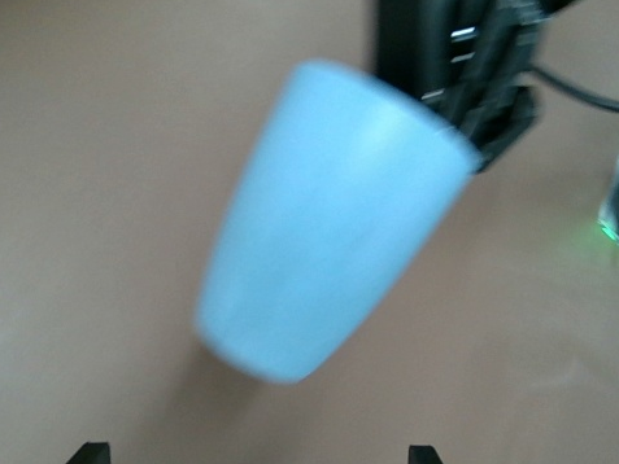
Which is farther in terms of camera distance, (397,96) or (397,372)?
(397,372)

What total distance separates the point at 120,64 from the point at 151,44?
45 millimetres

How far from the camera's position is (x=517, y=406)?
2.248 ft

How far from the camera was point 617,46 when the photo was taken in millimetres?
979

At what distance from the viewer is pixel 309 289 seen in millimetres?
229

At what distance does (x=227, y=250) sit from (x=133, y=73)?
1.293 ft

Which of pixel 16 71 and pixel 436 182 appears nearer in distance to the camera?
pixel 436 182

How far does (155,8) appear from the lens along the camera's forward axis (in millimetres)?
585

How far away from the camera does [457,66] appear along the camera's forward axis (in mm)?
262

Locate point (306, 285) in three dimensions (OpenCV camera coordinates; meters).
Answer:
(-0.001, 0.025, 0.228)

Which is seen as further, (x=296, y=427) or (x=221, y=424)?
(x=296, y=427)

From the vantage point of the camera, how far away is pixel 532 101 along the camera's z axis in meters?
0.293

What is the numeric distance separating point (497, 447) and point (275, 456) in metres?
0.317

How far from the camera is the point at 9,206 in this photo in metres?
0.472

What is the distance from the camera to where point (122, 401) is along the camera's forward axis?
47.3cm

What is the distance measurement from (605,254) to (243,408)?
658 millimetres

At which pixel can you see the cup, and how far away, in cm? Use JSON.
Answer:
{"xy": [322, 226], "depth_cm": 21.9}

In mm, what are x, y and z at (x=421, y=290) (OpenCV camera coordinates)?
(145, 78, 659)
